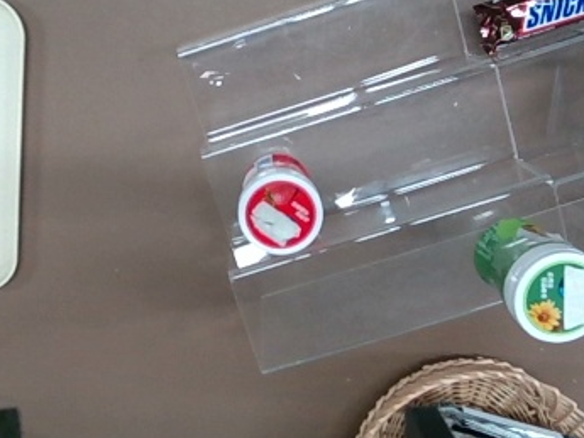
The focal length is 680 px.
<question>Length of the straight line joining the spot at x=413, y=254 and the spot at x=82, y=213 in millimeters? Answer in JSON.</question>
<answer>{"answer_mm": 281}</answer>
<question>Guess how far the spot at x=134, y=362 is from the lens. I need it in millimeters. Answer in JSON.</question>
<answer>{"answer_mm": 607}</answer>
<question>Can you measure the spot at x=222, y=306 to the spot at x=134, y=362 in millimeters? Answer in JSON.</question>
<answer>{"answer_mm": 96}</answer>
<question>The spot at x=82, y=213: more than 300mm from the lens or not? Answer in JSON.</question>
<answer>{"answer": true}</answer>
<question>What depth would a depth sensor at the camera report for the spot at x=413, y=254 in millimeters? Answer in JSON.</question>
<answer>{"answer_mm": 519}</answer>
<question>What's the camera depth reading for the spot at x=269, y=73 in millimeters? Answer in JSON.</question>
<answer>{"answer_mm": 544}</answer>
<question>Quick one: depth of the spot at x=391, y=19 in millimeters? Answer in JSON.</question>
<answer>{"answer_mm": 535}</answer>
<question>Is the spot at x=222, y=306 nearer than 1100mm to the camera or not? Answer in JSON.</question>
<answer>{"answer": true}</answer>
